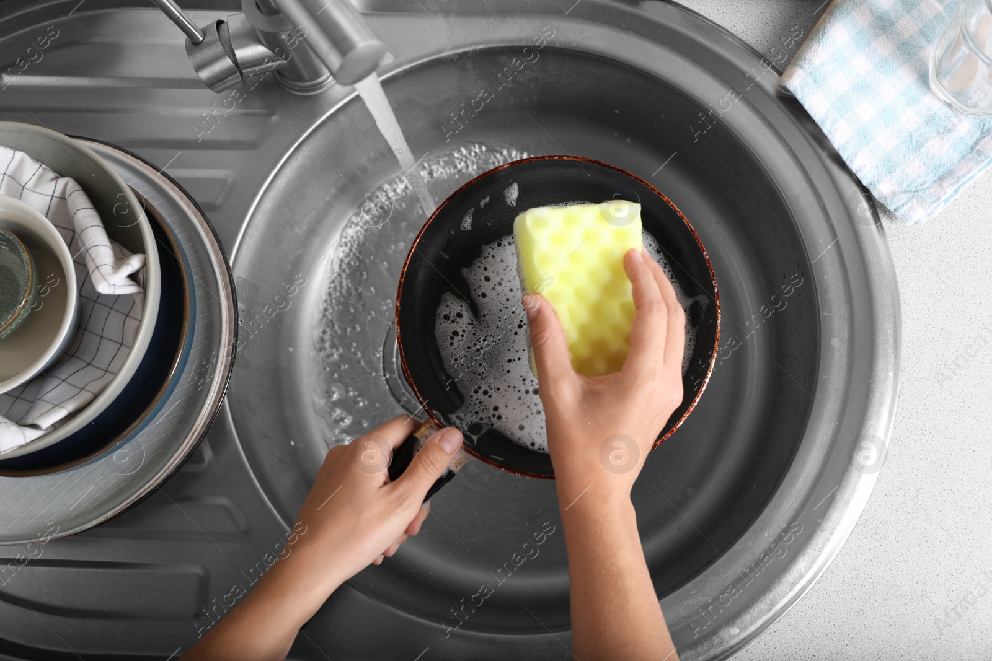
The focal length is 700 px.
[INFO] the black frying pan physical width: 239 millimetres
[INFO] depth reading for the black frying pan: 545 millimetres
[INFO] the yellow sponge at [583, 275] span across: 86 millimetres
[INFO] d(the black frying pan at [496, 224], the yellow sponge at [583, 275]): 104 millimetres
